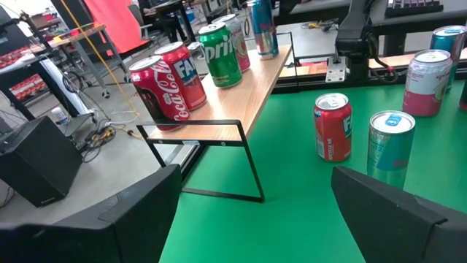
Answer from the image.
In the gripper's frame of reference, is the green soda can at [216, 37] up or down from the jaws' axis, and how much?
A) down: 7.4 centimetres
B) up: 7.4 centimetres
B) up: 7.4 centimetres
lateral delta fingertips to the red cola can at [333, 108]
A) left: 15.2 centimetres
B) right: 15.2 centimetres
B) right: 15.2 centimetres
The Coca-Cola can at [153, 77] is the target. How far do I shift sideways and vertically to align?
A) left: 13.8 centimetres, then up: 1.2 centimetres
B) right: 13.8 centimetres, then up: 1.2 centimetres
A) left: 13.8 centimetres, then up: 1.2 centimetres
The green soda can at [216, 37] — left of the gripper or not?
A) Yes
B) No
A) Yes
